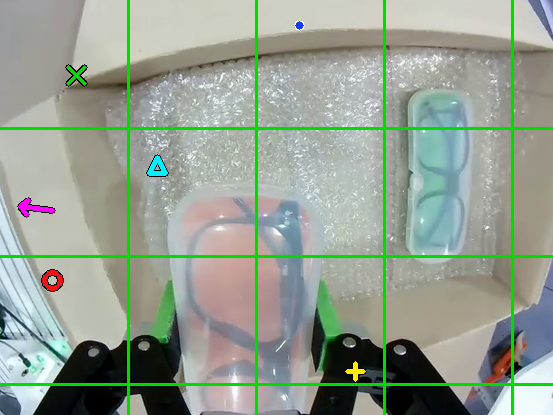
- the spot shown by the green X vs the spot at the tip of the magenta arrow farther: the spot at the tip of the magenta arrow
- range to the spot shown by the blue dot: 15.8 cm
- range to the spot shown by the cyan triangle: 26.0 cm
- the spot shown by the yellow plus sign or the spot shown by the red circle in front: the spot shown by the yellow plus sign
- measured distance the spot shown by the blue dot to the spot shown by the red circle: 27.1 cm
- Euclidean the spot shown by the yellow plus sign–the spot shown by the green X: 19.3 cm
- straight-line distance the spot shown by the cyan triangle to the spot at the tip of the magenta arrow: 12.3 cm
